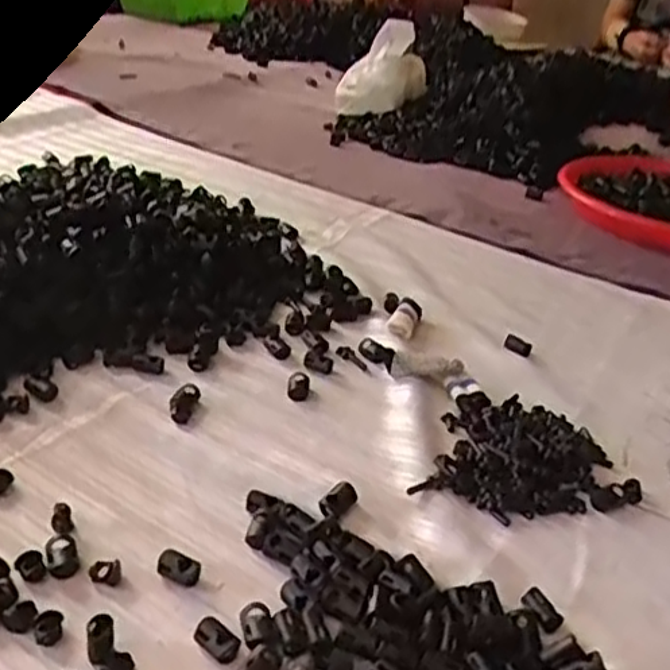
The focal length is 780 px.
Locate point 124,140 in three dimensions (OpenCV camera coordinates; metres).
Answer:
(-0.230, -0.212, 0.868)

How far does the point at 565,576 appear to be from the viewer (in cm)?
38.5

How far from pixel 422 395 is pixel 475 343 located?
0.277ft

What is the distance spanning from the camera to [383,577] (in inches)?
14.63

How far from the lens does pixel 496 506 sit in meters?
0.419

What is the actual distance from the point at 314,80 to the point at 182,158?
36.6 centimetres

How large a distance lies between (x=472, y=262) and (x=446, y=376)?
188 mm

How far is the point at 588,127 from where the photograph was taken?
971 millimetres

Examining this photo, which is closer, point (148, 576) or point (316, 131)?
point (148, 576)

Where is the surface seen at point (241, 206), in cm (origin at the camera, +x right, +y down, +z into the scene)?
(-8.5, -11.7, 72.5)

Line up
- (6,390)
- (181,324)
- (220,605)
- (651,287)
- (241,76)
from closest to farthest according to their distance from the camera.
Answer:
(220,605) → (6,390) → (181,324) → (651,287) → (241,76)

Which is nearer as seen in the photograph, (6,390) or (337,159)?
(6,390)

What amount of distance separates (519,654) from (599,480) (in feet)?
0.481

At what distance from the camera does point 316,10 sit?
1.293 metres

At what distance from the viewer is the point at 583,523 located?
0.419 meters

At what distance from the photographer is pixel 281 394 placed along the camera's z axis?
0.494m

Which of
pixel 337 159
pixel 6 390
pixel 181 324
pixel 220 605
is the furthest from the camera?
pixel 337 159

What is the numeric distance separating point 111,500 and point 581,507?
0.831 ft

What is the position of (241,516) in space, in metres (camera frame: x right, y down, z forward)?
(-0.049, 0.095, 0.407)

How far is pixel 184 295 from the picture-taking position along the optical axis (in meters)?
0.555

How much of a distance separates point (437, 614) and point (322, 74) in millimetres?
945

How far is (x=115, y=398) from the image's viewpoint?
0.477m
